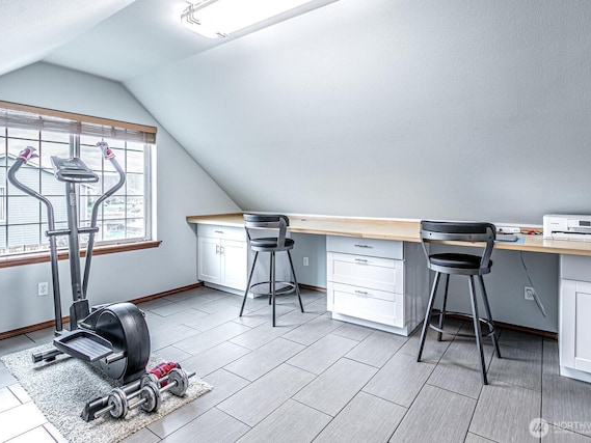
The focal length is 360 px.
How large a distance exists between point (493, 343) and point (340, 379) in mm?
1265

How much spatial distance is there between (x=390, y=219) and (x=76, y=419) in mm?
3017

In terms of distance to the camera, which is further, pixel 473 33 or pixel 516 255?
pixel 516 255

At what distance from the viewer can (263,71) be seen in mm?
2867

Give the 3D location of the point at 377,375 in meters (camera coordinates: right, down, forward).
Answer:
(0.54, 1.01, 2.40)

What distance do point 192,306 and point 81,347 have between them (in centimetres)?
152

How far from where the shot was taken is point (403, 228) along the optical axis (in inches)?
135

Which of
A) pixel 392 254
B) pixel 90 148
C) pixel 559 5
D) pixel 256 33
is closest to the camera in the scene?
pixel 559 5

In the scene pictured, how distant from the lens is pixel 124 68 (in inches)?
132

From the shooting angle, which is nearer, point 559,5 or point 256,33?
point 559,5

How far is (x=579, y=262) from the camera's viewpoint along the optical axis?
2.25 m

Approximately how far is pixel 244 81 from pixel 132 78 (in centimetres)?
135

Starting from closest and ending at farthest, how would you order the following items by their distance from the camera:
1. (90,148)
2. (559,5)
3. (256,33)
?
(559,5) < (256,33) < (90,148)

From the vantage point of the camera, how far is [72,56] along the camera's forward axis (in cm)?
305

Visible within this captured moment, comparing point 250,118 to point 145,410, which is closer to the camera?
point 145,410

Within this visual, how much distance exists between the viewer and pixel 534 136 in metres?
2.43

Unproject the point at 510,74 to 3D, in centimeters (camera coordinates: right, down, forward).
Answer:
(126, -87, 215)

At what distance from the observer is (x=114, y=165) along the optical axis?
9.67 ft

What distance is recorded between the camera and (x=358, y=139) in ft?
10.1

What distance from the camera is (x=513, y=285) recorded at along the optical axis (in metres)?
3.15

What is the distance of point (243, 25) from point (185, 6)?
364 mm

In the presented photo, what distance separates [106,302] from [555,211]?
161 inches

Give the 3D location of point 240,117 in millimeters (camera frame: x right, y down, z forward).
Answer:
(-525, -989, 3469)
